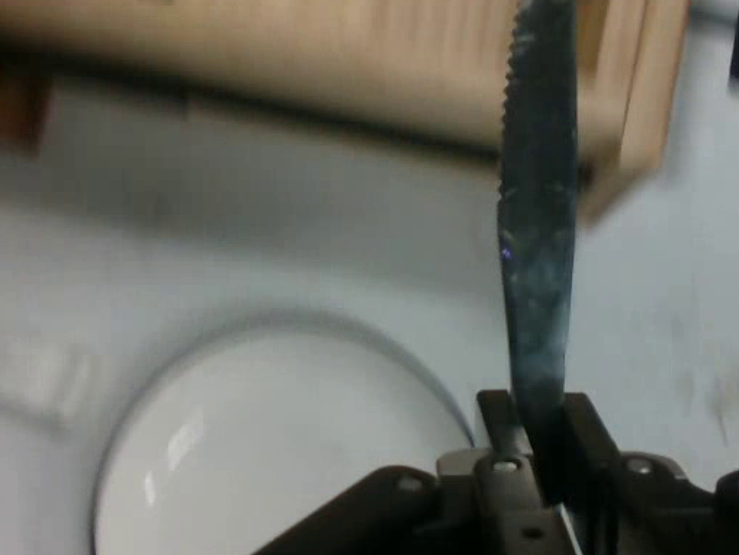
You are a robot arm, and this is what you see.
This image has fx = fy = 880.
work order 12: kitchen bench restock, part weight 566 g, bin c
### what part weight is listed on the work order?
566 g

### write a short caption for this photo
a robot gripper holds a serrated knife above a white table with a round white dish.

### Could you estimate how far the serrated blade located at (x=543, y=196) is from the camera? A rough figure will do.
7 in

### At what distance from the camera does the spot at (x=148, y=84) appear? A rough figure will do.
17 in

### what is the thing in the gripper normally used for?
cutting food

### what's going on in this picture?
a black gripper is holding a metal knife with a toothed edge, with a round white dish and a light wooden object on the pale surface below.

